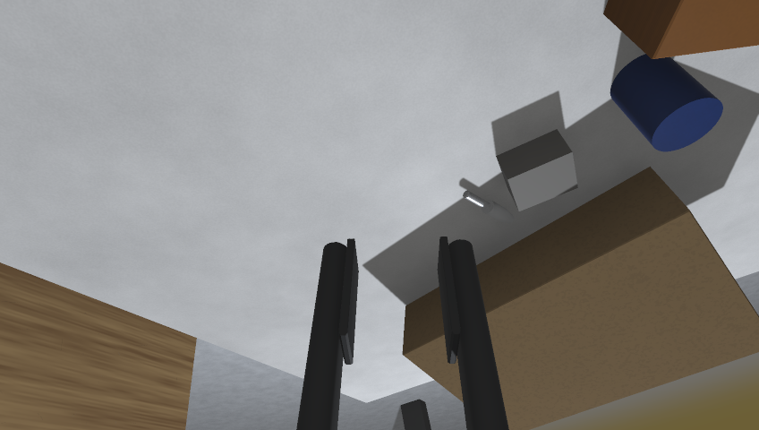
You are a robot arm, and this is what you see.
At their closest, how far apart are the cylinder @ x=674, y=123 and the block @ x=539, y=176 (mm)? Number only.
24
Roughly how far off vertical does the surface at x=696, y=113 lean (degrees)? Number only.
90
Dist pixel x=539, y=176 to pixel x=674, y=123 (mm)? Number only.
52
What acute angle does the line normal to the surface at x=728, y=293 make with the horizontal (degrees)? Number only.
69
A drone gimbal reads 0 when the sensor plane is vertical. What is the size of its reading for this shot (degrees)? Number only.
39
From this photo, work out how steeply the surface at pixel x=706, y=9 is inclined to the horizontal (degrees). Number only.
0
